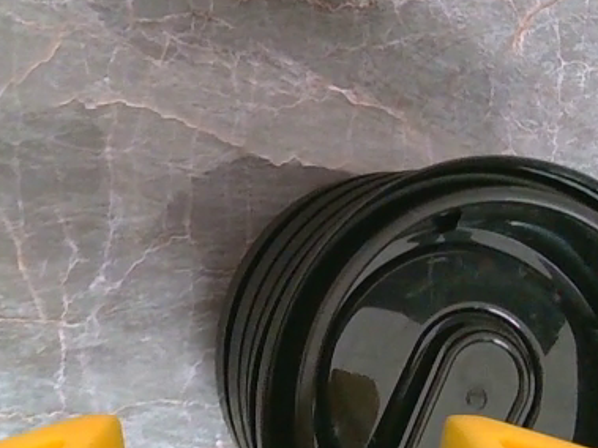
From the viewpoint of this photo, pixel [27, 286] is 14.3 centimeters away.
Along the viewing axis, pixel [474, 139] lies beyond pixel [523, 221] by 6.8 centimeters.
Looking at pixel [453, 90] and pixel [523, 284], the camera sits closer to pixel [523, 284].
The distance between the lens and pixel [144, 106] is 14.9 centimeters.
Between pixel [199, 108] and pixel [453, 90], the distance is 7.6 centimeters.
